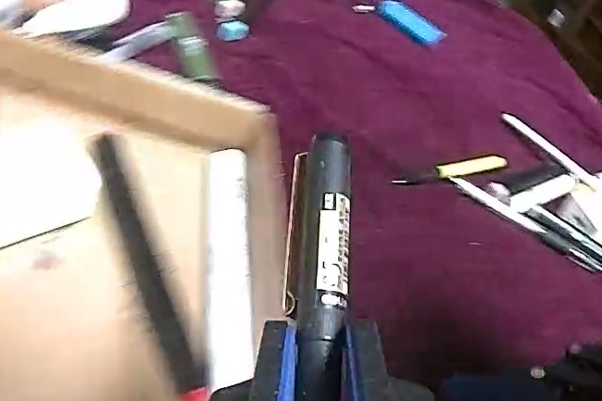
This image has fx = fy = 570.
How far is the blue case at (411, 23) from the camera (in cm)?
62.0
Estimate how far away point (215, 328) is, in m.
0.234
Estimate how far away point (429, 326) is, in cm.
30.6
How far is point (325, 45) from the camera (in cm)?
49.1
